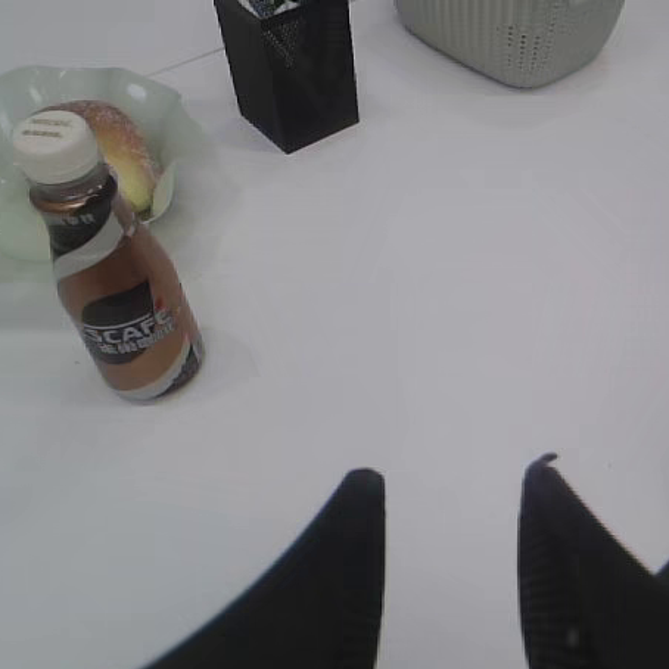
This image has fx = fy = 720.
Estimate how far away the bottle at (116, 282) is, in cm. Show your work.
Physical size: about 16.4 cm
Edges: (26, 119), (175, 388)
Size in the image = sqrt((175 - 26)^2 + (388 - 119)^2) = 308 px
Distance from the camera = focal length * physical size / size in the image = 720 * 16.4 / 308 = 38.3 cm
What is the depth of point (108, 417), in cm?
41.6
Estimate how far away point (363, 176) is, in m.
0.56
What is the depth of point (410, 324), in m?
0.46
